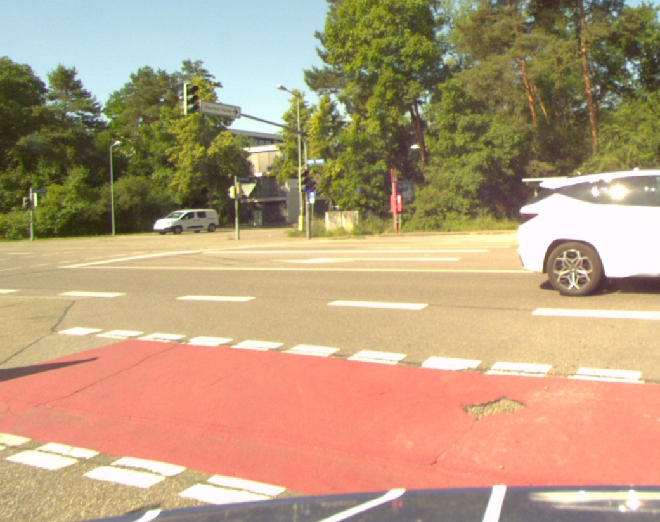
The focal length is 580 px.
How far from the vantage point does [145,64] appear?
68.1 meters

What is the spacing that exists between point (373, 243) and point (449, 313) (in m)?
14.7

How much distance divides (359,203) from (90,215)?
89.9 ft

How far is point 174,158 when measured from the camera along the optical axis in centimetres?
5379

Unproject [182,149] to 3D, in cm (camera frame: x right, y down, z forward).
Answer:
(-1118, -953, 5330)

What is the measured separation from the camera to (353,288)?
33.8 feet

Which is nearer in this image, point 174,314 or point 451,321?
point 451,321

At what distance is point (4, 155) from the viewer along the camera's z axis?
60774mm

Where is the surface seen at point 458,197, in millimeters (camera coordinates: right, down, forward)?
(7092, -3352, 30390)

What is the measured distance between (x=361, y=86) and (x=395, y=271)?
27683 millimetres

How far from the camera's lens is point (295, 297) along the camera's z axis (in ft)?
32.7

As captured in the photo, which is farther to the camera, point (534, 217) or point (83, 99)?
point (83, 99)

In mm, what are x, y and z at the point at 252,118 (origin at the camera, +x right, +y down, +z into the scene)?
(-2955, -6224, 26499)

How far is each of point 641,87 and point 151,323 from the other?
42.8 meters

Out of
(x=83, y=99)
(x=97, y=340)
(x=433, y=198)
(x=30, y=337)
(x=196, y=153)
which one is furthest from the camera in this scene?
(x=83, y=99)

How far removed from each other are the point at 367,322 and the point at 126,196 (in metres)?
49.5

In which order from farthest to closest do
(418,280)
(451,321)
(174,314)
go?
(418,280), (174,314), (451,321)

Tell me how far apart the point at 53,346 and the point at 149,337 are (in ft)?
3.47

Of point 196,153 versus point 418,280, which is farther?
point 196,153

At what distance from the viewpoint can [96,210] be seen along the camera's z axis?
52955 millimetres

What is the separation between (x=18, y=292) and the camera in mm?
13822

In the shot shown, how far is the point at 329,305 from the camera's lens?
29.4 ft

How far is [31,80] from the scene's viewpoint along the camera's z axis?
58.8 meters
